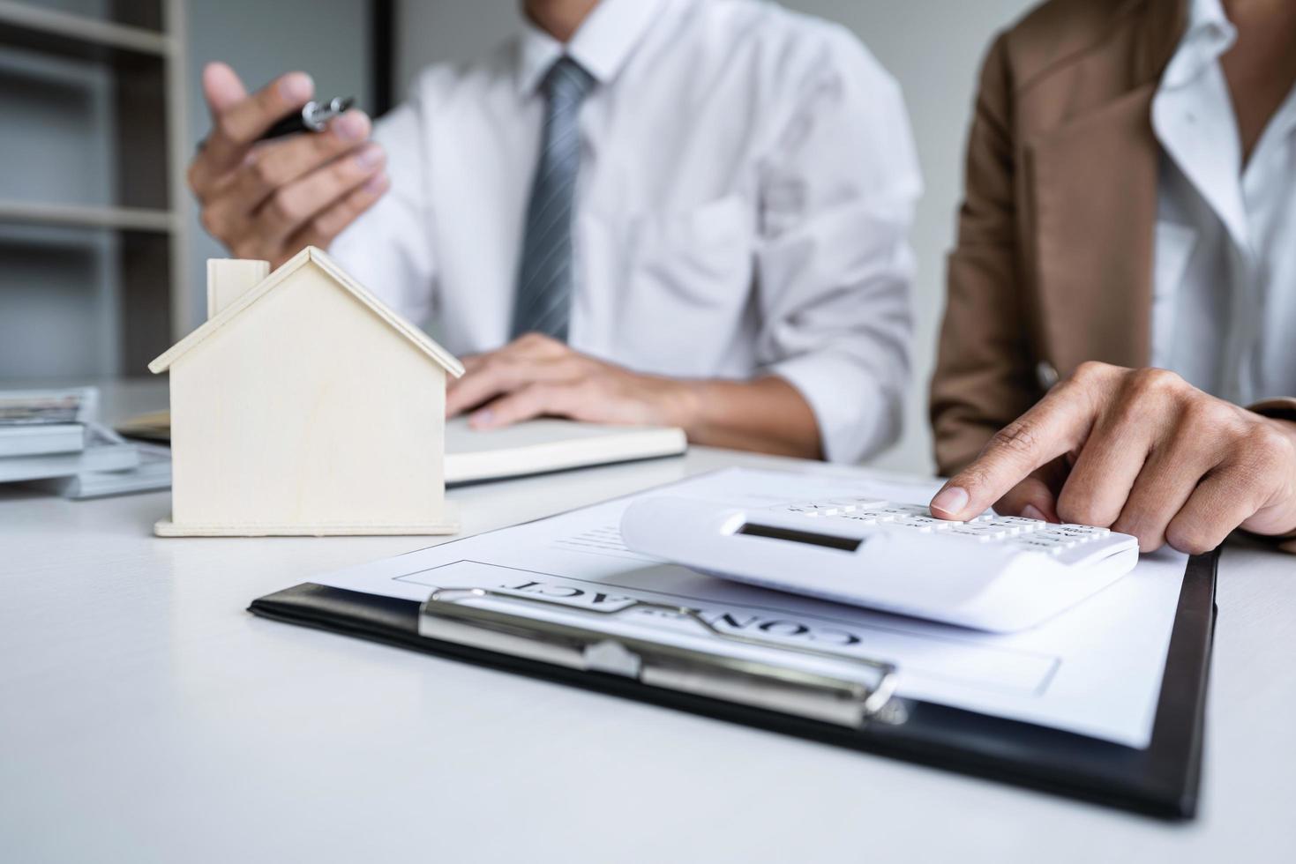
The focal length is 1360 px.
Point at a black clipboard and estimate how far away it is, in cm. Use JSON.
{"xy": [917, 732], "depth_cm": 29.9}
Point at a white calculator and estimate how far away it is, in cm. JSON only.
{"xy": [889, 554], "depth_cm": 34.5}
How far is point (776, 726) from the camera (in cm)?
31.1
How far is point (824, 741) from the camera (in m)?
0.31
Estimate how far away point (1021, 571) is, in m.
0.34
